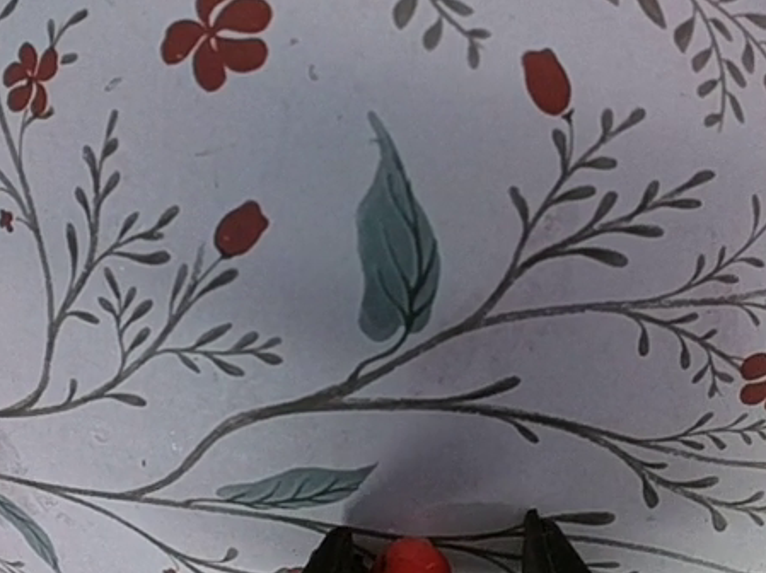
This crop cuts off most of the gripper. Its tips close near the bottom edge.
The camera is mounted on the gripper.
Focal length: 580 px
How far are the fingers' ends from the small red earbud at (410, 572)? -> 7 millimetres
